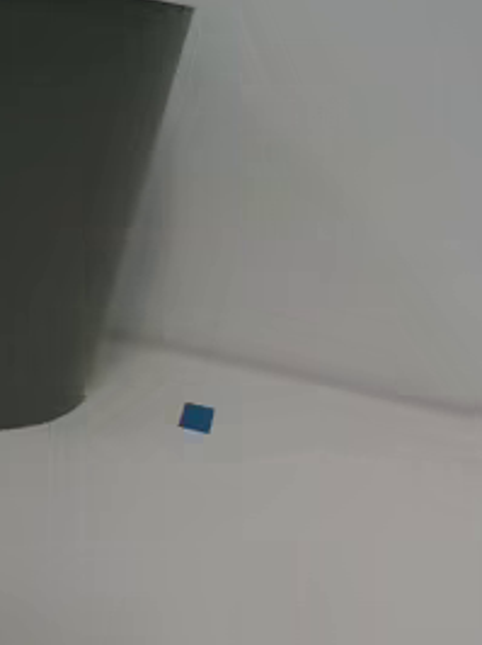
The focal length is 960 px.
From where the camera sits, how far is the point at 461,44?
2.006ft

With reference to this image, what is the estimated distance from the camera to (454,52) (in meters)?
0.613

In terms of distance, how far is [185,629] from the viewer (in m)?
0.374

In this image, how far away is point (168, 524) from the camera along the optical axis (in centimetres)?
45.0

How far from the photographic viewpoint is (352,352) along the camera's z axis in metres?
0.682

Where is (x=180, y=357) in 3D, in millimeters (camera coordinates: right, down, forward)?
(-43, 25, 666)

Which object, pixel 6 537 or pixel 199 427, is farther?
pixel 199 427

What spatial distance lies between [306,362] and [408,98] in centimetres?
19.1

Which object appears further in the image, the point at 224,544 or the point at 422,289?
the point at 422,289

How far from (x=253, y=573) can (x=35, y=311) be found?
172 mm

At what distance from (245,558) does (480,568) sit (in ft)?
0.418

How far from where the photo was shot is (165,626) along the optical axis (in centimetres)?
37.3

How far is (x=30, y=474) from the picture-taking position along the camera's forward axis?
46.3 cm

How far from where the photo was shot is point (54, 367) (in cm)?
51.0

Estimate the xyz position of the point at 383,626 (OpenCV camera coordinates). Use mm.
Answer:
(62, 132, 408)

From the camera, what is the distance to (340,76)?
620 mm

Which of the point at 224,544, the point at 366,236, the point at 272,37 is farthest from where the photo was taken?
the point at 366,236

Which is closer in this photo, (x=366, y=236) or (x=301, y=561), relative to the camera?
(x=301, y=561)

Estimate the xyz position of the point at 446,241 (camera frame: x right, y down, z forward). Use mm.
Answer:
(137, -53, 654)

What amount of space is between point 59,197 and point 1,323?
71 millimetres

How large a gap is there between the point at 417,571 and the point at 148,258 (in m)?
0.301

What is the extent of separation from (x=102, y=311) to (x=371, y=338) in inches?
8.77

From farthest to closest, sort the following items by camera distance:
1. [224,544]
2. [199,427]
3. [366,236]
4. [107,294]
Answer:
[366,236], [199,427], [107,294], [224,544]
